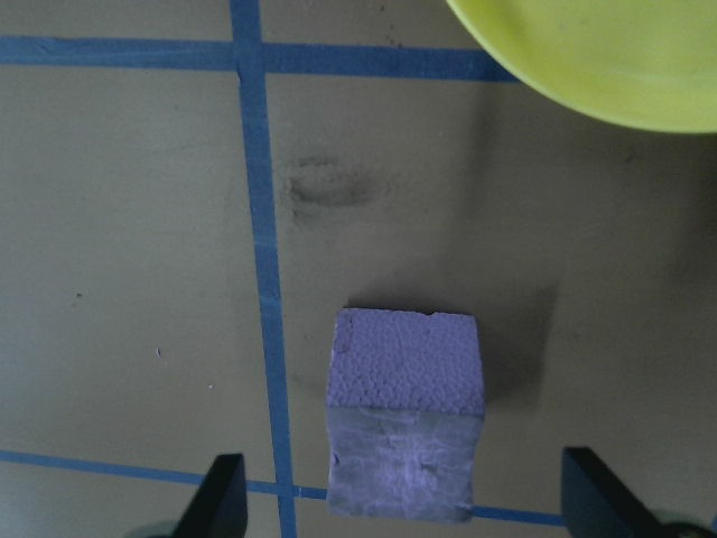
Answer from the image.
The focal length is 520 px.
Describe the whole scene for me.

A camera looks down at a dull grey-brown surface marked with crossing strips of blue tape. A purple block stands near the bottom, between two dark gripper fingers, and the edge of a yellow dish shows at the top right. The surface has a dark smudge and a few small specks.

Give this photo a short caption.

Gripper above a block on a taped table

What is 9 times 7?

63

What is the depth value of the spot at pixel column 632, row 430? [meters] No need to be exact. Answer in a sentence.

The depth of the spot at pixel column 632, row 430 is 0.25 m.

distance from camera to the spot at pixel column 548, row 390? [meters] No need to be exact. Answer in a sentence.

The spot at pixel column 548, row 390 lies at roughly 0.24 m from the camera.

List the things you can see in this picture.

A purple block, part of a round yellow dish, blue tape lines on a table, and two dark gripper fingers.

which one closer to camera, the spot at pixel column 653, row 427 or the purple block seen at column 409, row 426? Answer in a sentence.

Of the spot at pixel column 653, row 427 and the purple block seen at column 409, row 426, the shallower in depth is the purple block seen at column 409, row 426.

